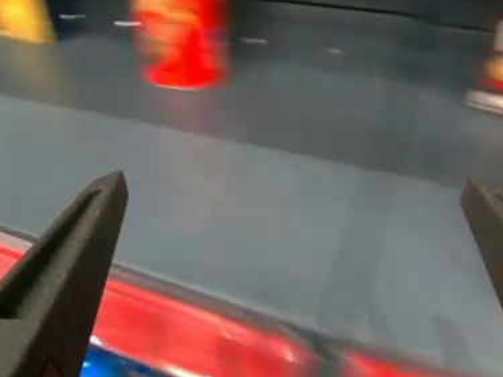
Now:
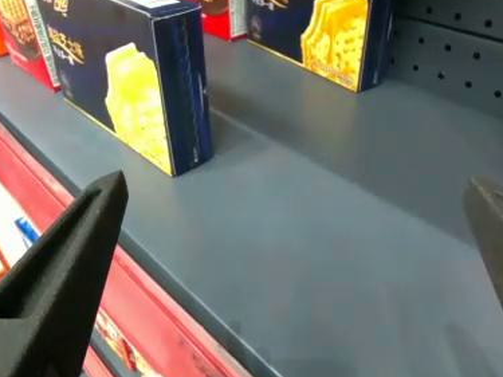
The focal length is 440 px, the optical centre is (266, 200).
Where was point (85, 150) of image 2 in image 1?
out of view
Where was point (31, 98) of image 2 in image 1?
out of view
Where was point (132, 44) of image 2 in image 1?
out of view
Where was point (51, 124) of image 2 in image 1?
out of view
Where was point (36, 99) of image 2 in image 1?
out of view
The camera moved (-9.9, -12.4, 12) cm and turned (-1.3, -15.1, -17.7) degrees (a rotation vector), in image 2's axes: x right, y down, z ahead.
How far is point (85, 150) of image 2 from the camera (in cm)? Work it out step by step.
Match in image 1: out of view, so can't triangulate
Depth by eye ≈ 31.3 cm
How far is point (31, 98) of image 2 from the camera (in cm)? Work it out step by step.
Match in image 1: out of view, so can't triangulate
Depth by eye ≈ 37.4 cm
